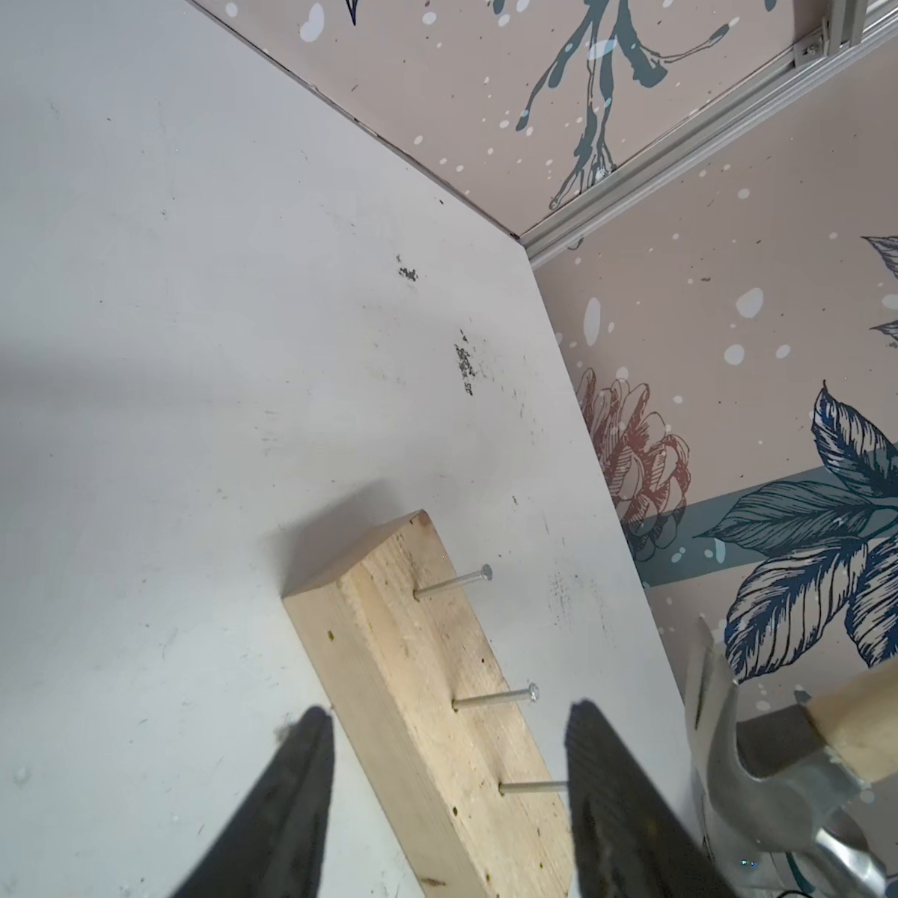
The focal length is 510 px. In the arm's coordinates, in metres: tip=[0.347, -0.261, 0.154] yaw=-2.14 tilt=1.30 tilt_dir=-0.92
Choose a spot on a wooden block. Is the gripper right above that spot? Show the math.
Wooden block: at (410, 700)
Spot straight below the gripper: (111, 783)
Error right in the picture ~ 0.096 m
Error up in the picture ~ 0.034 m
Picture right, in the arm's axes = (cos(yaw), sin(yaw)) = (cos(-2.14), sin(-2.14)) = (-0.539, -0.842)
Picture up, in the arm's axes = (-sin(yaw), cos(yaw)) = (0.842, -0.539)
Move = error right * picture right + error up * picture up = 0.096 * (-0.539, -0.842) + 0.034 * (0.842, -0.539) = (-0.023, -0.099) m
New position = tip + move = (0.347, -0.261) + (-0.023, -0.099) = (0.324, -0.360) m
Distance to move = sqrt((-0.023)**2 + (-0.099)**2) = 0.102 m
Lined up (within 0.02 m)? 0.102 >= 0.02, so no
